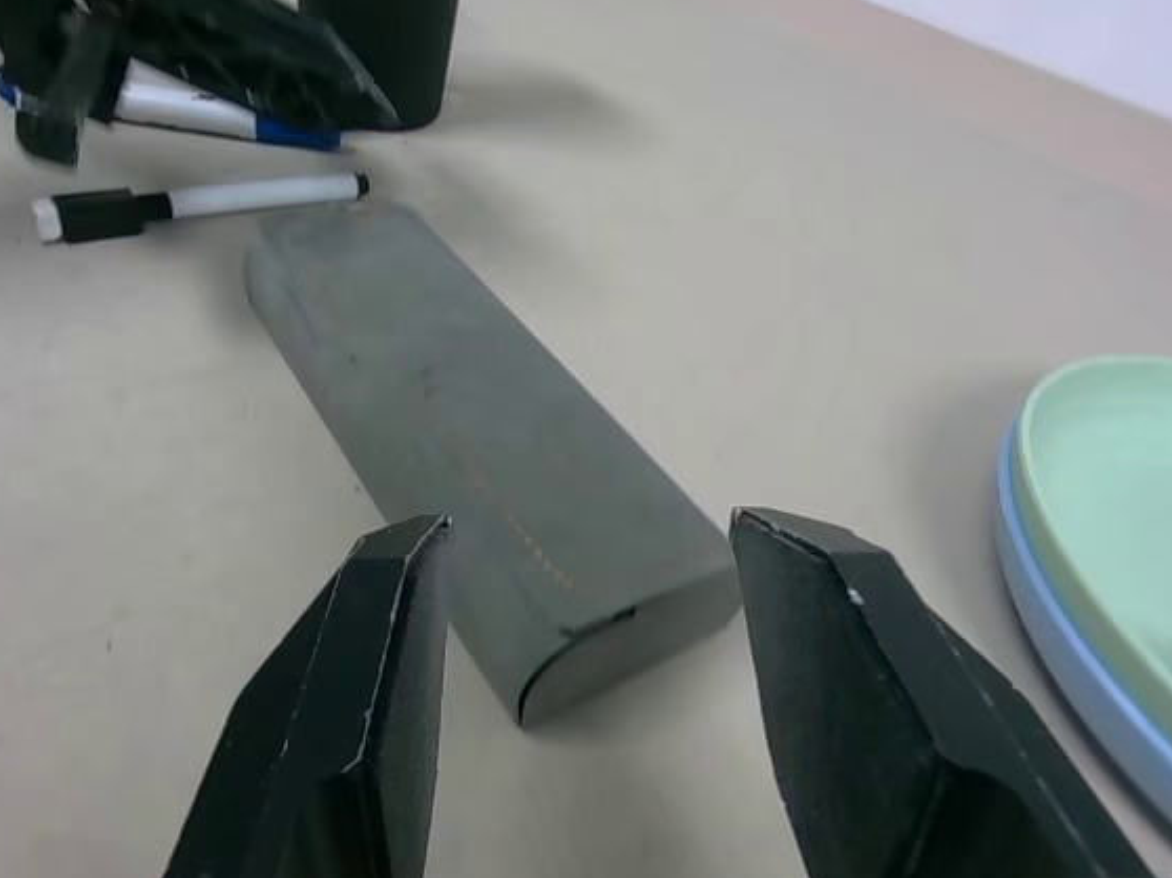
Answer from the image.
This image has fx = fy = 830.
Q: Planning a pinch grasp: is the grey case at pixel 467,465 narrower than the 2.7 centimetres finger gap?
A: No
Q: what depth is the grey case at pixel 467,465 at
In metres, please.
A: 0.177 metres
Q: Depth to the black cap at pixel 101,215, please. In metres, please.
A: 0.252 metres
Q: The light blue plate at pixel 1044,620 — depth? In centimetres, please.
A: 17.2 centimetres
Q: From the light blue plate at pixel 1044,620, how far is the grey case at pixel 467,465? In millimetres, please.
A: 127 millimetres
